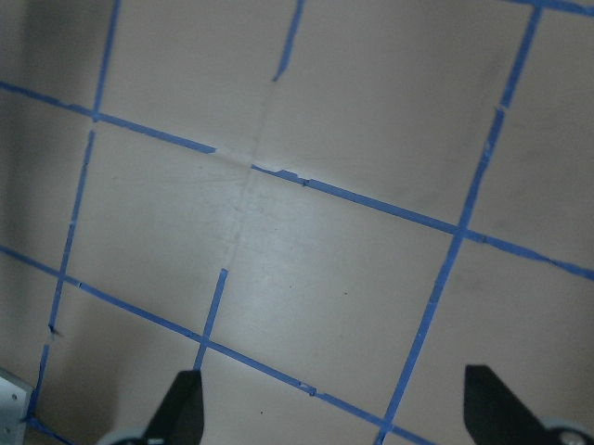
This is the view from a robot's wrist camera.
<question>Taking depth into account, what's the distance between point (480, 362) and point (514, 82), in metres? Tell me briefly.</question>
<answer>Approximately 0.292 m.</answer>
<question>Give the 3D distance separating point (517, 296) and point (365, 164). Report lengths in metres. Tell me briefly.</question>
<answer>Straight line: 0.209 m.</answer>
<question>Say whether point (124, 269) sits closer to the lens than point (562, 344) does.</question>
<answer>no</answer>
